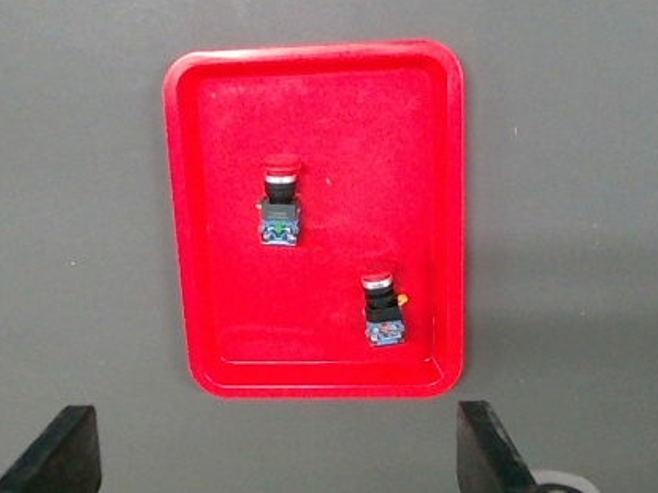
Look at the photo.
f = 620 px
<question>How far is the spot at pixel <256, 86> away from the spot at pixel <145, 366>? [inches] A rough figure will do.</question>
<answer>12 inches</answer>
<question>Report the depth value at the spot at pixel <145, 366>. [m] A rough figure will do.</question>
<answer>0.64 meters</answer>
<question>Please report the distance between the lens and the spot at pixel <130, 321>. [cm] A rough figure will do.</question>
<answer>63 centimeters</answer>
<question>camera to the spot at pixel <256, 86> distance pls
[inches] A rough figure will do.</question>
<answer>22 inches</answer>
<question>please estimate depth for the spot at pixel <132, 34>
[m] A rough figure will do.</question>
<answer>0.55 meters</answer>
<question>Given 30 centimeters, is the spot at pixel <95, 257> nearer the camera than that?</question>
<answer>no</answer>
